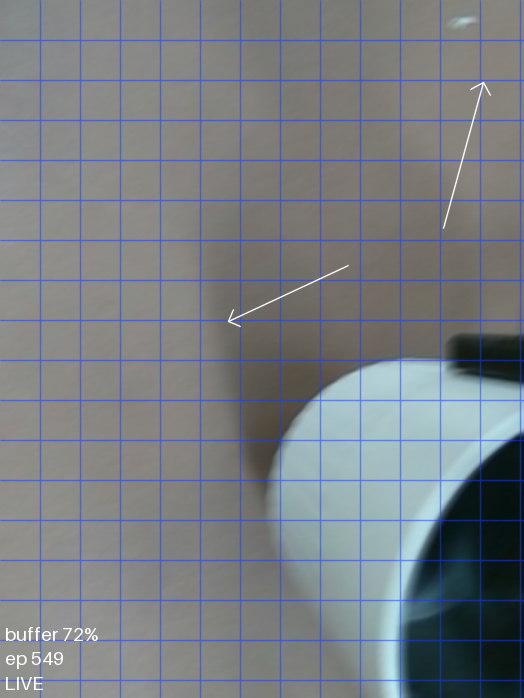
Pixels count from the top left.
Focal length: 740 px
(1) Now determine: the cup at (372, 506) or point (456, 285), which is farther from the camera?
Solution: point (456, 285)
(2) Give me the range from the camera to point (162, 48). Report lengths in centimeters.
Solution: about 20.5 cm
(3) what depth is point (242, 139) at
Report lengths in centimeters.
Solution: about 21.2 cm
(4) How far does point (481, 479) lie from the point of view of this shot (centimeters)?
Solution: about 20.0 cm
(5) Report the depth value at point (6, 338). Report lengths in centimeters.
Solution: about 20.1 cm
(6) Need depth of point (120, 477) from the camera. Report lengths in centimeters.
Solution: about 21.1 cm
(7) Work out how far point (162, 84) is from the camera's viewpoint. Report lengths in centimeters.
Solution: about 20.5 cm
